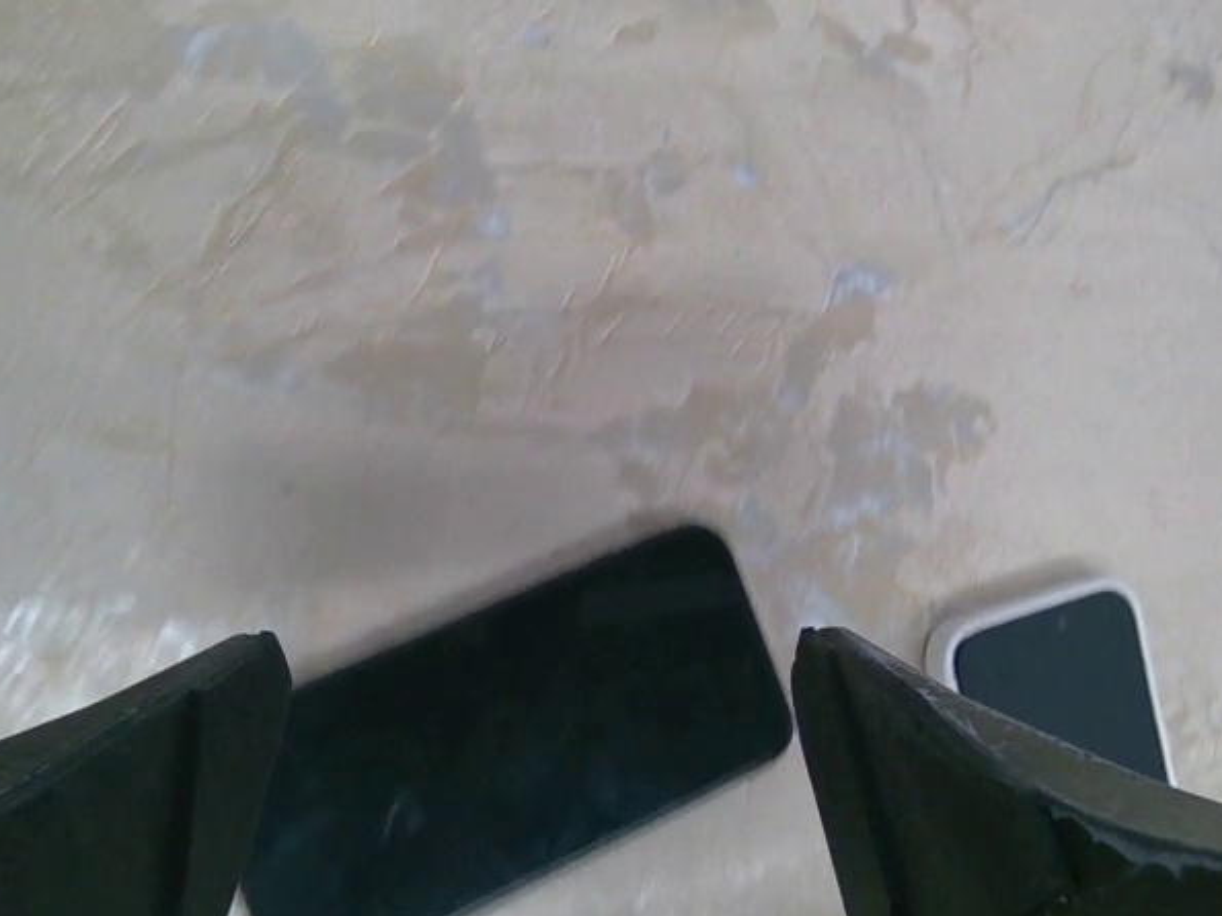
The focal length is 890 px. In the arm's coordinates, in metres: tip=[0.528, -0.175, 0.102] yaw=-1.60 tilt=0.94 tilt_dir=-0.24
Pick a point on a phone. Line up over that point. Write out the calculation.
Phone: pixel (500, 744)
Spot straight below the gripper: (468, 621)
Offset right in the picture ≈ 0.008 m
Offset up in the picture ≈ -0.031 m
Picture right, in the arm's axes = (cos(yaw), sin(yaw)) = (cos(-1.60), sin(-1.60)) = (-0.029, -1.000)
Picture up, in the arm's axes = (-sin(yaw), cos(yaw)) = (1.000, -0.029)
Move = offset right × picture right + offset up × picture up = 0.008 × (-0.029, -1.000) + (-0.031) × (1.000, -0.029) = (-0.031, -0.007) m
New position = tip + move = (0.528, -0.175) + (-0.031, -0.007) = (0.497, -0.182) m
Length of the move = √((-0.031)² + (-0.007)²) = 0.032 m
Lined up before the move (within 0.02 m)? 0.032 ≥ 0.02, so no
